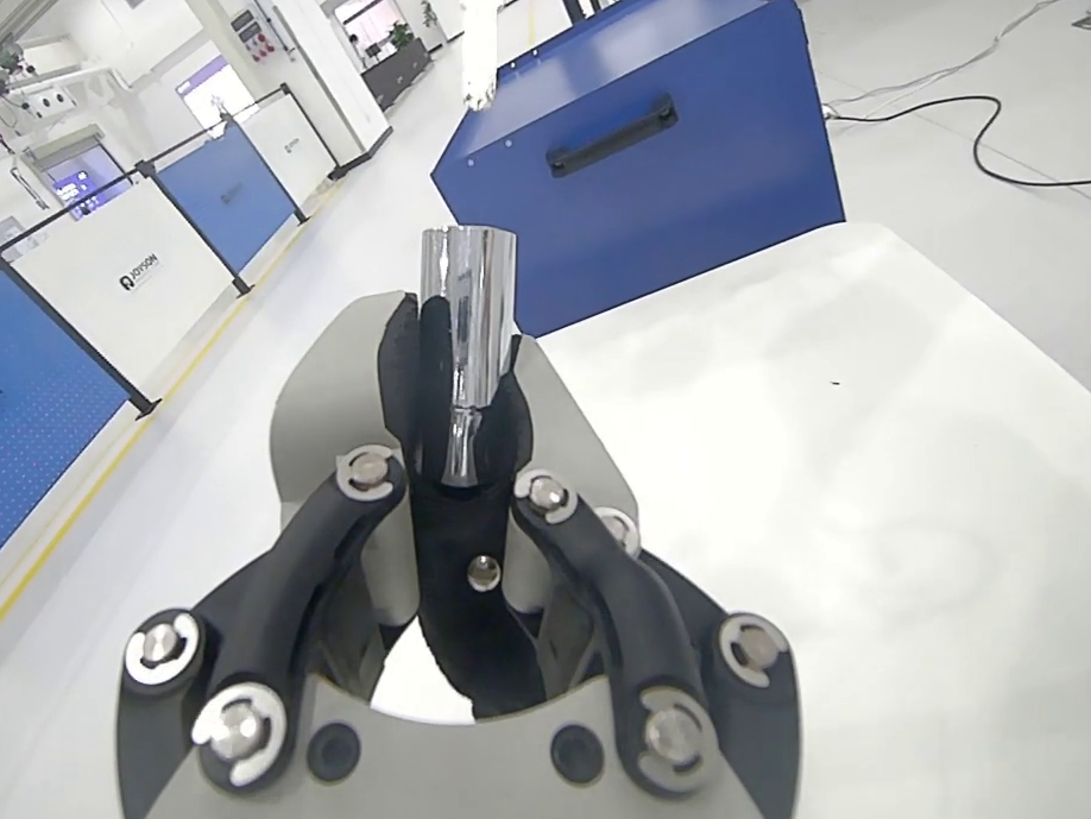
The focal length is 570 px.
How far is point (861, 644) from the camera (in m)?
0.286
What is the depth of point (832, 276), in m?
0.514
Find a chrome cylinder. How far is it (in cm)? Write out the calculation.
Location: (467, 331)
Endpoints: (468, 226), (468, 486)
Span in the image = 486 - 226 = 260 px
Physical span ~ 4.9 cm
Depth = focal length * physical span / span in the image = 570 * 4.9 / 260 = 10.7 cm
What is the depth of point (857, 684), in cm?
27.4
